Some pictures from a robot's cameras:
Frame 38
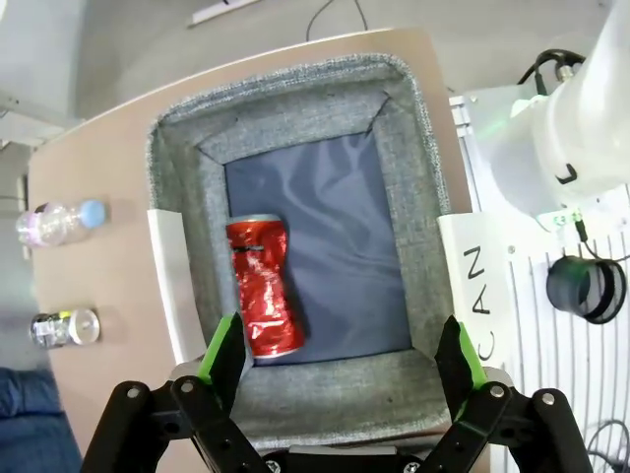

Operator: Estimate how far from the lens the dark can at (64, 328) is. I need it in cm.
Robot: The camera is 35.9 cm from the dark can at (64, 328).
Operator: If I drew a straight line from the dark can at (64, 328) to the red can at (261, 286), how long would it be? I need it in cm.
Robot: That's roughly 27.9 cm.
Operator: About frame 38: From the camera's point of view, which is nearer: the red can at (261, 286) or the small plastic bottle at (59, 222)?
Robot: the red can
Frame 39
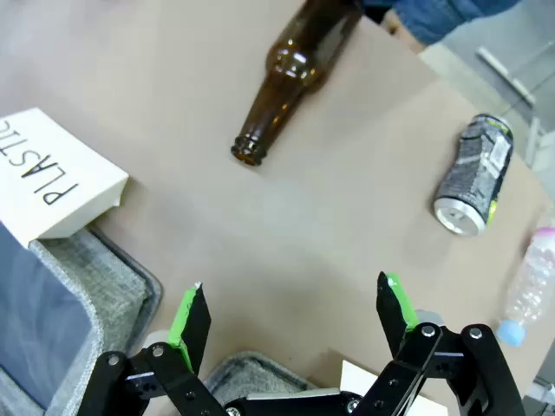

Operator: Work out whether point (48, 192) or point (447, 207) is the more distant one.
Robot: That's point (447, 207).
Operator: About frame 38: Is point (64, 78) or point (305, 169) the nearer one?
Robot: That would be point (305, 169).
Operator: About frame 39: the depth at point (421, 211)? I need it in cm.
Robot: Close to 27.0 cm.
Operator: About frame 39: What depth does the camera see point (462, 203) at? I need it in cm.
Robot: It's roughly 23.1 cm from the lens.
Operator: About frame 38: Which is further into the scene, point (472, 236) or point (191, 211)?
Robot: Point (191, 211) is deeper.
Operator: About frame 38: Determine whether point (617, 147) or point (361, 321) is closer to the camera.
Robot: It looks like point (617, 147) is nearer.
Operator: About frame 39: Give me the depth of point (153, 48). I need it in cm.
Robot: Estimated at 25.8 cm.
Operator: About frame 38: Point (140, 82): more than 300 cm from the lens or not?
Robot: nope
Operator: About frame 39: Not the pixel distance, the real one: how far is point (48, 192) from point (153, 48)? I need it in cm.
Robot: Around 17.6 cm, point to point.
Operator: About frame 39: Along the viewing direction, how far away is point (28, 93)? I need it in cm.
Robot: Maybe 23.9 cm.
